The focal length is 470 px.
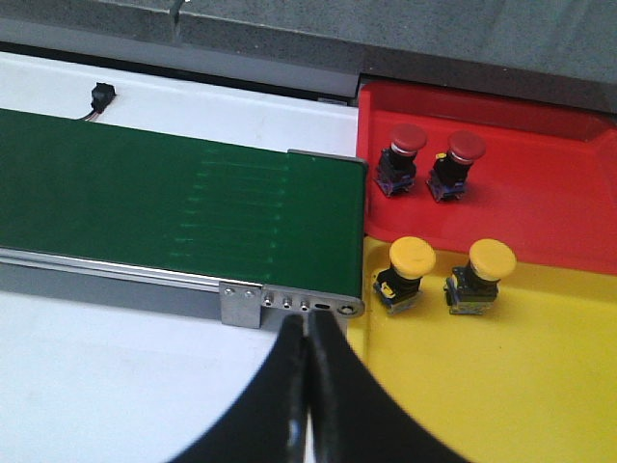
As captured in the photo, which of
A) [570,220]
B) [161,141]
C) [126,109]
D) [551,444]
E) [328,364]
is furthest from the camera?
[126,109]

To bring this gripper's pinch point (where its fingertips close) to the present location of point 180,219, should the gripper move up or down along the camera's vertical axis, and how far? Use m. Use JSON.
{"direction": "up", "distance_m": 0.033}

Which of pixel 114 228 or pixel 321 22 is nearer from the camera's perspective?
pixel 114 228

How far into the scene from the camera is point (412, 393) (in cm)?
39.3

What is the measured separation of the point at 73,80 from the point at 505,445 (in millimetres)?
606

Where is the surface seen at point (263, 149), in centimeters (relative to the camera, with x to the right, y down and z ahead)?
(-4.0, -6.7, 45.5)

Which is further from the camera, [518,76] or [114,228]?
[518,76]

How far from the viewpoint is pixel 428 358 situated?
0.414 m

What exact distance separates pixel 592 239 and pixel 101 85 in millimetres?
583

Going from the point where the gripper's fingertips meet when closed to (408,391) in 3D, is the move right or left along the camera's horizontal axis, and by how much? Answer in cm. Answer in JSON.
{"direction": "right", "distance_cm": 8.2}

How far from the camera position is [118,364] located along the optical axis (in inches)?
15.20

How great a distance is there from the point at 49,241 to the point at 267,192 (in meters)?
0.177

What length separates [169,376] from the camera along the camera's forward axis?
38.4cm

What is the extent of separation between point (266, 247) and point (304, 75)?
11.73 inches

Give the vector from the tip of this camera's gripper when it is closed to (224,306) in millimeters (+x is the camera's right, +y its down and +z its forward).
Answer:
(-70, 39, 273)

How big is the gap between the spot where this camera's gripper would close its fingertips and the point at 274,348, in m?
0.025

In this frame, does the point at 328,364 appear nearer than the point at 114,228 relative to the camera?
Yes

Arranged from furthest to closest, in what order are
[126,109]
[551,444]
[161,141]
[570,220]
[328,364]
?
[126,109] > [570,220] > [161,141] > [551,444] > [328,364]

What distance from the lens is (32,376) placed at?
1.225 feet

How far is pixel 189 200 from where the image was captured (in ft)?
1.344

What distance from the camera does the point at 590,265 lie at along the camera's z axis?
0.452 m

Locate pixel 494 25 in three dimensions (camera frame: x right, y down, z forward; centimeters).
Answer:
(23.5, -24.3, 59.8)

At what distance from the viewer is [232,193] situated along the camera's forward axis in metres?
0.419

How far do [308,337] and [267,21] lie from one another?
518 mm

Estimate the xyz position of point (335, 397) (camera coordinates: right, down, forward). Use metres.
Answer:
(0.005, 0.029, 0.077)

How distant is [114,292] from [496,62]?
474 mm

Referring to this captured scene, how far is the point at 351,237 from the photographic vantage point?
40.2 centimetres
